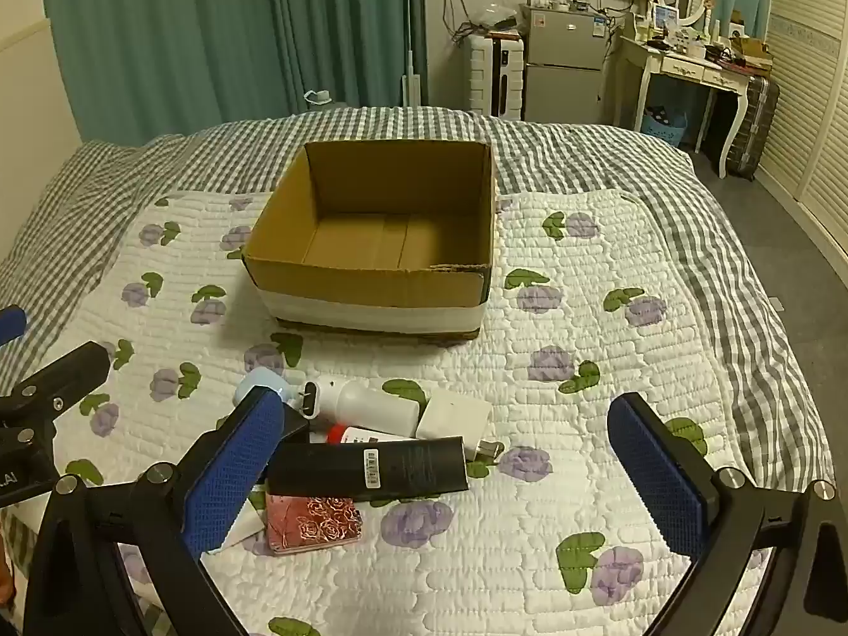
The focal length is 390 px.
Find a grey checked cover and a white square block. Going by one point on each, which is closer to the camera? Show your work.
Grey checked cover: pixel (701, 208), depth: about 44.7 cm
White square block: pixel (454, 418), depth: about 29.5 cm
Comparison: 29.5 < 44.7
Closer: white square block
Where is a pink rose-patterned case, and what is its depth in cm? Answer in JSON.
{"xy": [313, 523], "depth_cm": 21.6}
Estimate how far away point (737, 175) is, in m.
1.92
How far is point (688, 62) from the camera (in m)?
1.50
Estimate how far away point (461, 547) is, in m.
0.20
